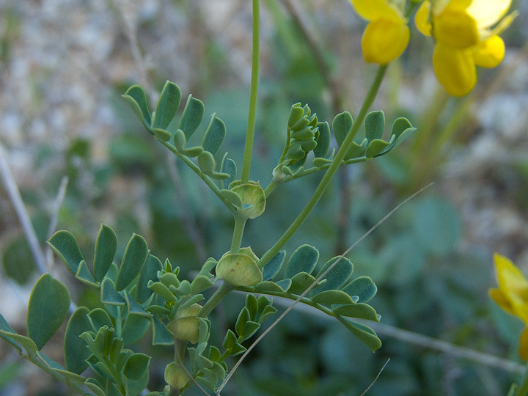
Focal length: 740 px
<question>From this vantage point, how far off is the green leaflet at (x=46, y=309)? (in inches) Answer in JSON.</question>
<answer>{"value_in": 4.9}</answer>
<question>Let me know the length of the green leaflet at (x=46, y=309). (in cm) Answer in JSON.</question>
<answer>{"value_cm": 1.2}</answer>
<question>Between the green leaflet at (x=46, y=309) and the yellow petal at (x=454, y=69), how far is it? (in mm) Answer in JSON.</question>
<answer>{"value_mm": 77}</answer>
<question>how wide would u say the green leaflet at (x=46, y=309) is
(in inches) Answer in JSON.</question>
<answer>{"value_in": 0.3}</answer>
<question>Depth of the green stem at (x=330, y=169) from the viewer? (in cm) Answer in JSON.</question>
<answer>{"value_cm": 10.9}</answer>
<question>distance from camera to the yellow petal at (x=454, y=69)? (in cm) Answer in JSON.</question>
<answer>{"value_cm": 11.4}</answer>
